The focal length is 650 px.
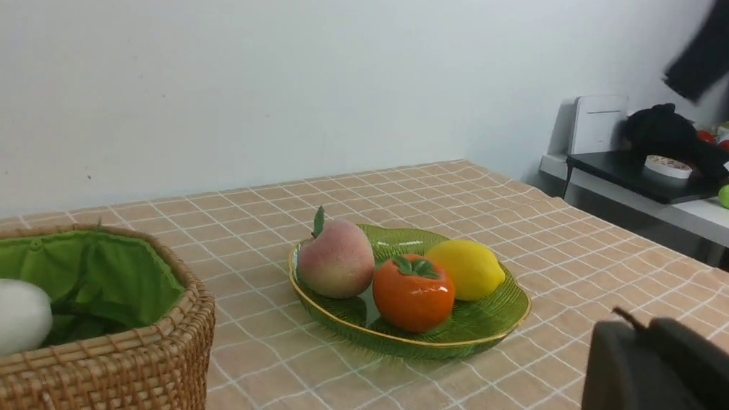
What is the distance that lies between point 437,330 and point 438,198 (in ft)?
1.41

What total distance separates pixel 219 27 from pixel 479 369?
1.736 ft

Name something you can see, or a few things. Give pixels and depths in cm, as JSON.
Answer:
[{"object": "side table", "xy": [713, 219], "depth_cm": 112.0}]

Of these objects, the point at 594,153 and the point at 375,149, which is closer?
the point at 375,149

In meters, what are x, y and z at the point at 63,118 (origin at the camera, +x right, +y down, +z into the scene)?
(-0.343, -0.098, 0.760)

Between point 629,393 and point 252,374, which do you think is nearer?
point 629,393

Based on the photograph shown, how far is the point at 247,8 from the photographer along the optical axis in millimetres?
847

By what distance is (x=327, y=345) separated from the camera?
0.60 meters

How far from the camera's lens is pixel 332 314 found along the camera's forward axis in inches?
25.06

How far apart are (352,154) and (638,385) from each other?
98.3 cm

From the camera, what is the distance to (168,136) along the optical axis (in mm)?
850

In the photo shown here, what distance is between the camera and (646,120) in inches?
53.82

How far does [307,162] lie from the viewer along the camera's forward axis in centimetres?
101.4

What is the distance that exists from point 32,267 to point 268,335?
218 millimetres

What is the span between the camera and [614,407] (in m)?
0.10

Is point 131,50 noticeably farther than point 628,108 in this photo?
No

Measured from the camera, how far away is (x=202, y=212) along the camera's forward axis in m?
0.84

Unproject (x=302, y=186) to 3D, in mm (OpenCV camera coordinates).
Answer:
(-93, -27, 989)
